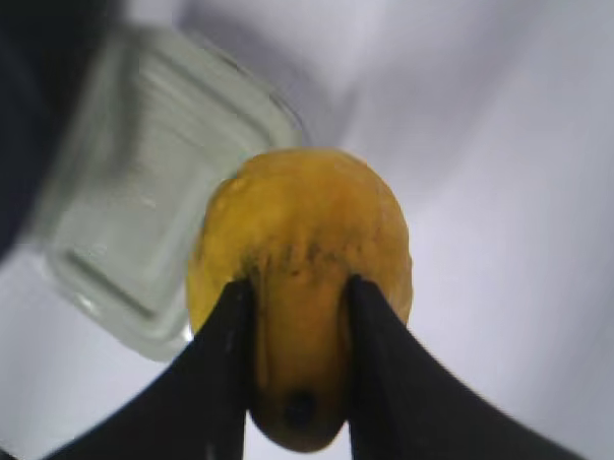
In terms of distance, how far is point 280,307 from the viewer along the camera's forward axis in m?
0.10

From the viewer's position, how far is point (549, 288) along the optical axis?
0.902 feet

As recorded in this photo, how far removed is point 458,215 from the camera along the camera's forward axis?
0.28 meters

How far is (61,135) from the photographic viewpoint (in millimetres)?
308

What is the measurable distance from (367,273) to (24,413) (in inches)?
13.86

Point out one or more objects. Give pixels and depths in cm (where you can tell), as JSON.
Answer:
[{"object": "pear", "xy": [302, 217], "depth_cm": 11.7}, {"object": "lunch box", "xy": [150, 217]}]

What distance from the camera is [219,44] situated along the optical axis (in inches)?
11.84

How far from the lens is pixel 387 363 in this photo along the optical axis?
3.26 inches

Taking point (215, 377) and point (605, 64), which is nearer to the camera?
point (215, 377)

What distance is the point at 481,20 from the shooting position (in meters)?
0.26

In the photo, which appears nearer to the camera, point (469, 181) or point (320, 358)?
point (320, 358)

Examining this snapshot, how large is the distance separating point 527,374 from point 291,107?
202 millimetres

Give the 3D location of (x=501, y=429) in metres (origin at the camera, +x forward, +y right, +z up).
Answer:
(0.065, 0.025, -0.025)

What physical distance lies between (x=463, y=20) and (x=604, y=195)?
0.12 metres

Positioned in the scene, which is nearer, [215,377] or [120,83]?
[215,377]

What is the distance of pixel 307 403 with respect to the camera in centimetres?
9.9

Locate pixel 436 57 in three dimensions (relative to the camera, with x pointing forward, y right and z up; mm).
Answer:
(269, 70, 94)

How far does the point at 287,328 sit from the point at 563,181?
0.720 ft
